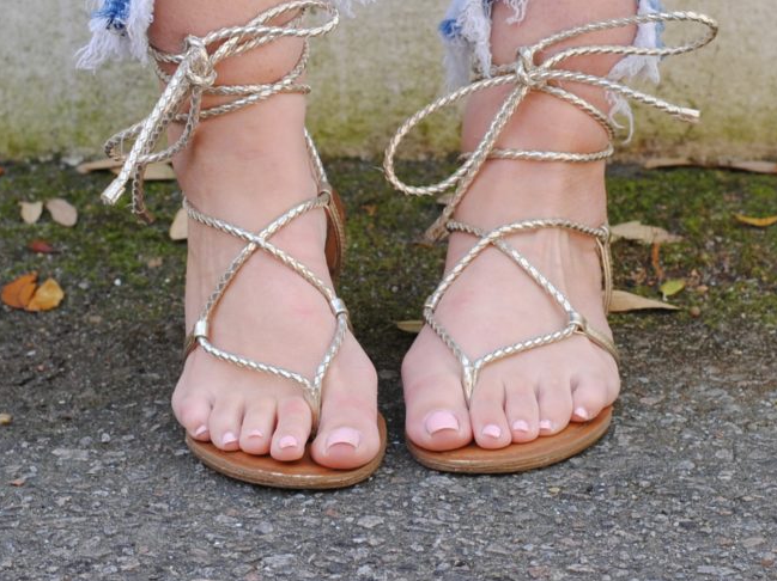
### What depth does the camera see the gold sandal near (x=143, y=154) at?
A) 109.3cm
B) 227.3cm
A

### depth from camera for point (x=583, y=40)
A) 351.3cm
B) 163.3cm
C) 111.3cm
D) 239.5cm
C

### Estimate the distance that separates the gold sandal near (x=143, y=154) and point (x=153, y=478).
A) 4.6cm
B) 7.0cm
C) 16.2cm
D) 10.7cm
C

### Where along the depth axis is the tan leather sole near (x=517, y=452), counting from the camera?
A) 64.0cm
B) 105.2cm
B

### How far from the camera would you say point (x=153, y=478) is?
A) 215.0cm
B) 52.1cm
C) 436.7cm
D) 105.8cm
D

